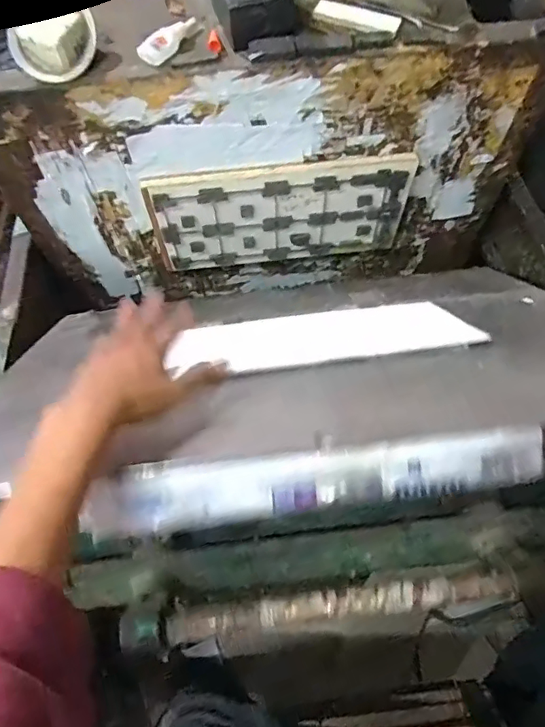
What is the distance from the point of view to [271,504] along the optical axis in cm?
40.9

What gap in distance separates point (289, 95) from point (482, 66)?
0.235m

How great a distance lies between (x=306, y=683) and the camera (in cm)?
111.2

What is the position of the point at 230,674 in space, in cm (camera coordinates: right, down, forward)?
(-8.9, 66.4, 112.2)

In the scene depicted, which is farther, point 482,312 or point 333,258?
point 333,258

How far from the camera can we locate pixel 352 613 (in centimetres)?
49.9

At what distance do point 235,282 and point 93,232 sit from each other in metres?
0.276

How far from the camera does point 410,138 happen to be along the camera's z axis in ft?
2.368

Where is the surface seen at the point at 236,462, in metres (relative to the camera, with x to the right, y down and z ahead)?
(-0.028, 0.078, 0.413)

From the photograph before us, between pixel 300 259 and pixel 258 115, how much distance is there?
32.3 centimetres

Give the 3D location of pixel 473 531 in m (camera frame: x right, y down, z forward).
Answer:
(0.222, 0.185, 0.578)

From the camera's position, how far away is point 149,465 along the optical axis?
0.407 meters

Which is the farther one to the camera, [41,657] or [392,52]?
[392,52]

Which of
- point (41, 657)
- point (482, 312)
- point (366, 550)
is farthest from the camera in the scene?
point (482, 312)

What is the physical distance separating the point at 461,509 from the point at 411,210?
0.505 m

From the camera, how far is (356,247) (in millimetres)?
915

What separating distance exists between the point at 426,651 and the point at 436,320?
34.09 inches

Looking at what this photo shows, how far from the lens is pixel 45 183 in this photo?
72.1 cm

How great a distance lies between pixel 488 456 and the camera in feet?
1.343

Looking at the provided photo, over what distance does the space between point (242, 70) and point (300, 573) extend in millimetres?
578

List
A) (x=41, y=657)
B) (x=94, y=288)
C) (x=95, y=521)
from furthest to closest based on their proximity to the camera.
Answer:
(x=94, y=288) → (x=95, y=521) → (x=41, y=657)

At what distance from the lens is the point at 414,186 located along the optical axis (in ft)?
2.644

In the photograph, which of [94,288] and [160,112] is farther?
[94,288]
